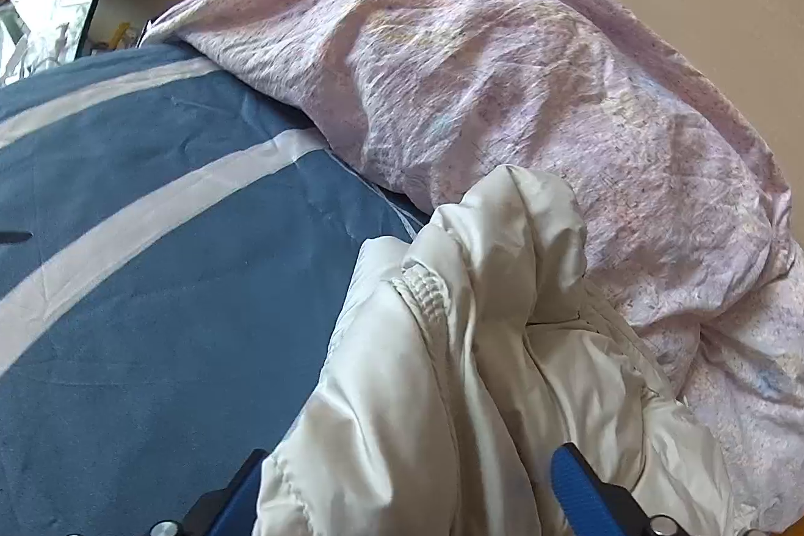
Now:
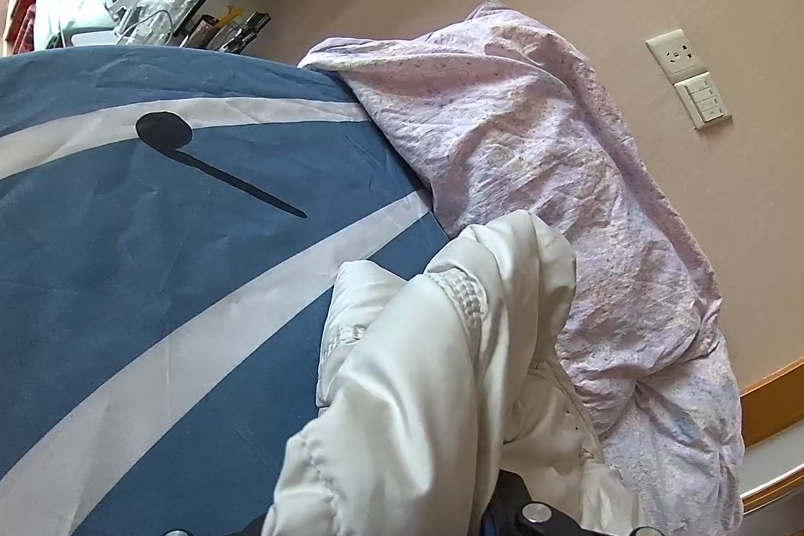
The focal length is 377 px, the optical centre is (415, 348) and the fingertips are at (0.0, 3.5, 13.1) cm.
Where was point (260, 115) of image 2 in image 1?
[19, 130]
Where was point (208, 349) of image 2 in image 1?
out of view
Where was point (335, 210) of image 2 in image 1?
[91, 202]
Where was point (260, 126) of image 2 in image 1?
[12, 144]
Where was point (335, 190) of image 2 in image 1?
[103, 174]
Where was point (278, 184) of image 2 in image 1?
[3, 210]
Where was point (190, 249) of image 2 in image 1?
out of view
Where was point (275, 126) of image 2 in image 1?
[35, 134]
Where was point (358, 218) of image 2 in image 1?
[140, 196]
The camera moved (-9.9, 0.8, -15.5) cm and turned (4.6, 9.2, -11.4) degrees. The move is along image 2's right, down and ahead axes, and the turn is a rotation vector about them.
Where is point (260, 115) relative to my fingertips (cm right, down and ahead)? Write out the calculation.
Same point in image 1: (19, 130)
Lens distortion: too large to triangulate
Depth by eye ≈ 22.0 cm
Right of the camera ≈ -11.3 cm
Down from the camera ≈ -17.0 cm
Offset = (right, down, depth) - fingertips = (-11.3, -17.0, 22.0) - (0.0, 3.5, 13.1) = (-11.3, -20.5, 8.9) cm
Would closing now pinch that exact spot? no
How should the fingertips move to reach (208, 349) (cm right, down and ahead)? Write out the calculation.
Same point in image 1: out of view, so can't triangulate
Depth by eye ≈ 13.8 cm
Right of the camera ≈ -8.5 cm
Down from the camera ≈ 0.1 cm
Offset = (right, down, depth) - fingertips = (-8.5, 0.1, 13.8) - (0.0, 3.5, 13.1) = (-8.5, -3.4, 0.7) cm
Would closing now pinch that exact spot? no
